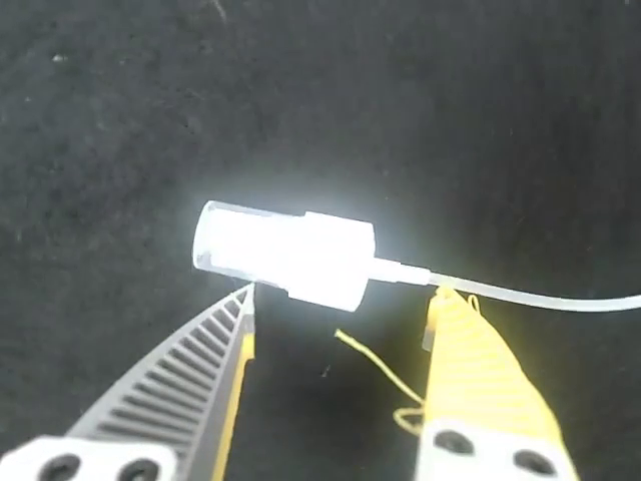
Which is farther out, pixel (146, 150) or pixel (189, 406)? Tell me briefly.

Pixel (146, 150) lies farther out.

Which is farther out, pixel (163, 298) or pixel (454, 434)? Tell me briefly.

Pixel (163, 298) lies farther out.

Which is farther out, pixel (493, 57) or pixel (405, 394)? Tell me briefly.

Pixel (405, 394) lies farther out.

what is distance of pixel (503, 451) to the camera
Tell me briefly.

2.9 in.

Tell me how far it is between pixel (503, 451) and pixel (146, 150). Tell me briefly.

My estimate is 4.1 in.

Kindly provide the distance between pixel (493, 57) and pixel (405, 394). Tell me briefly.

Around 4.0 in.

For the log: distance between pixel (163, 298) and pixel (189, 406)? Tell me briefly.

Approximately 2.0 in.

